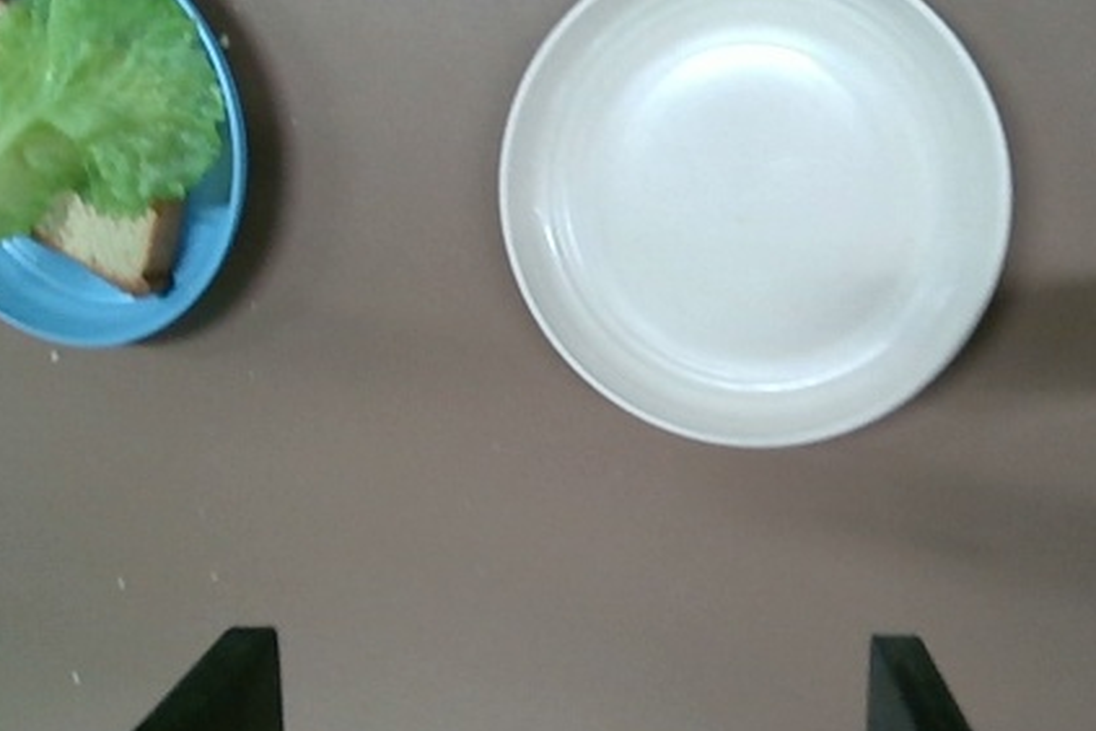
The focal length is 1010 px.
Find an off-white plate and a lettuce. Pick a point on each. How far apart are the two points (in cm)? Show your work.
Off-white plate: at (757, 195), depth ≈ 40.5 cm
Lettuce: at (102, 104), depth ≈ 43.2 cm
Difference across the image ≈ 28.4 cm
Depth difference = 43.2 - 40.5 = 2.7 cm
Straight-line distance = √(difference across the image² + depth difference²) = √(28.4² + 2.7²) = 28.5 cm
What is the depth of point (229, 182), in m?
0.456
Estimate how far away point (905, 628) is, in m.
0.438
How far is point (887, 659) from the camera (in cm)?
13.9
